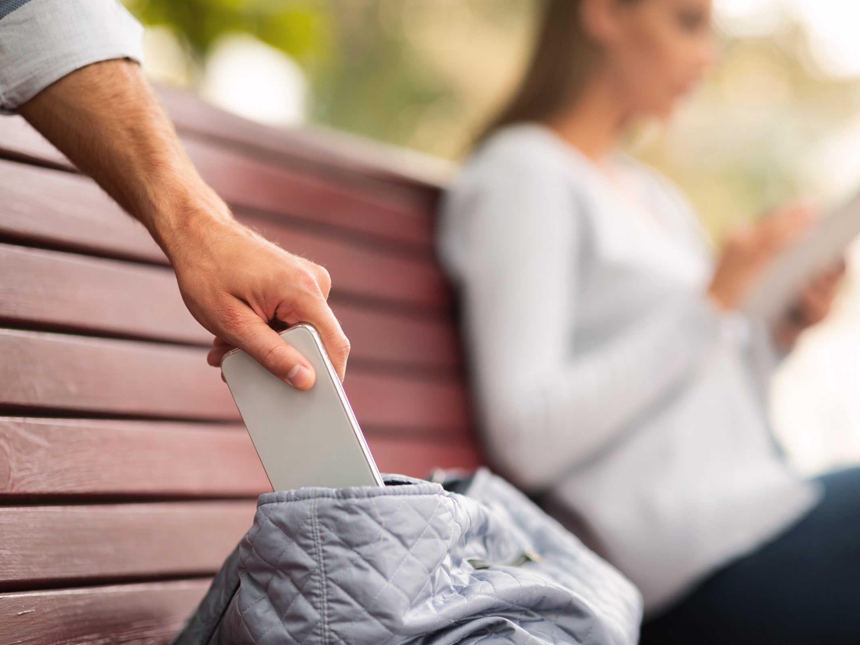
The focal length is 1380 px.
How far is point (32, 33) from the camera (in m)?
1.060
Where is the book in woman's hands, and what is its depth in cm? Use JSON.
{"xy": [825, 243], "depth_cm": 156.8}
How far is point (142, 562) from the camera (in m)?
1.204
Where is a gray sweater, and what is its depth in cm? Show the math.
Pixel: (613, 360)
Endpoints: (497, 137), (720, 562)
Size in the image = sqrt((720 - 497)^2 + (562 - 137)^2) = 480 px
Real size: about 53.5 cm
Distance from the camera = focal length * real size / size in the image = 1380 * 53.5 / 480 = 153.8 cm
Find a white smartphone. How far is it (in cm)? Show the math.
Pixel: (301, 421)
Endpoints: (240, 350), (349, 485)
Size in the image = sqrt((349 - 240)^2 + (485 - 350)^2) = 174 px
Real size: about 12.7 cm
Distance from the camera = focal length * real size / size in the image = 1380 * 12.7 / 174 = 100.7 cm
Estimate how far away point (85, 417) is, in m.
1.222
